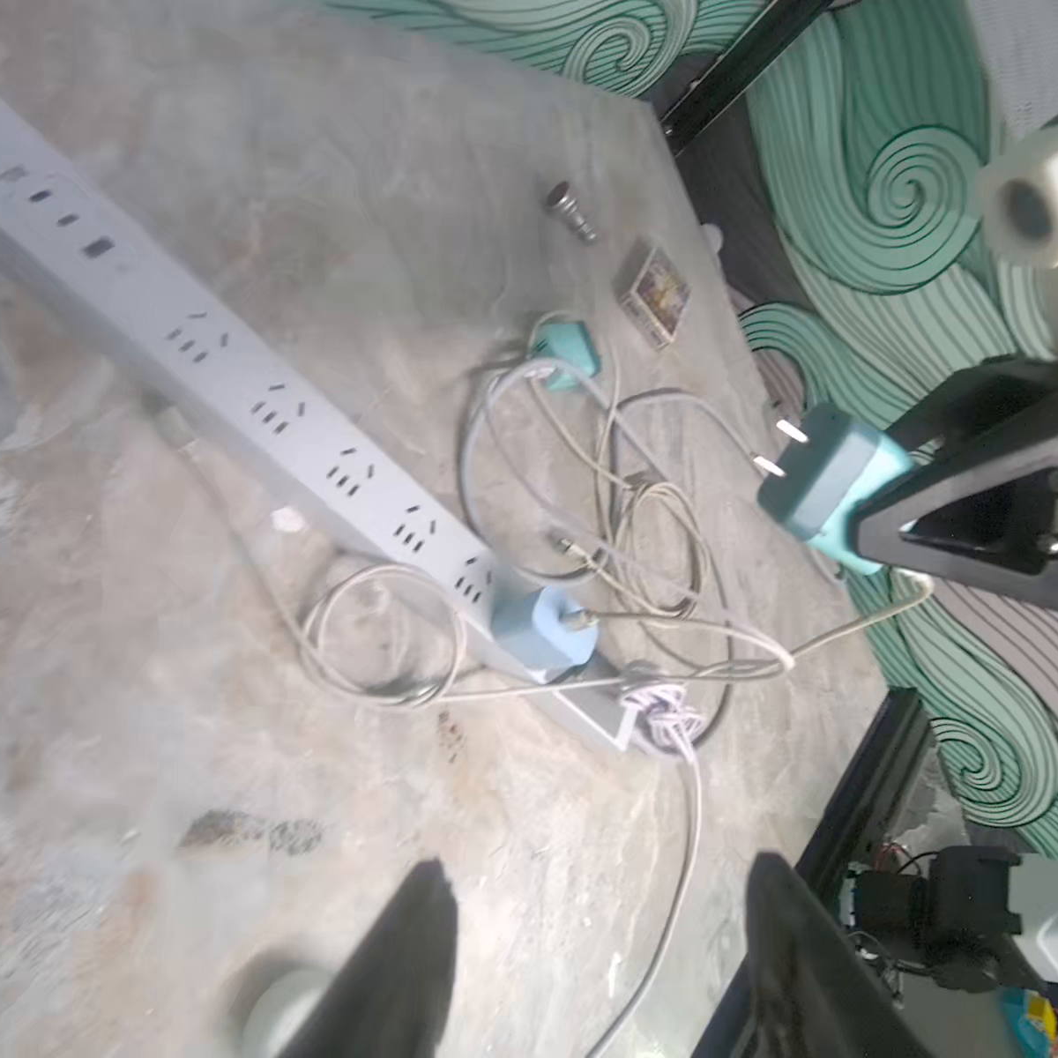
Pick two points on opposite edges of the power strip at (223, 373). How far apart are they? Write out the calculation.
Real size ≈ 4.9 cm
Endpoints: (186, 414), (258, 336)
Apparent size = √((258 - 186)² + (414 - 336)²) = 106 px
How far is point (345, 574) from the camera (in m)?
0.33
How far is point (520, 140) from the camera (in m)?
0.51
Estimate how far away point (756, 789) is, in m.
0.50
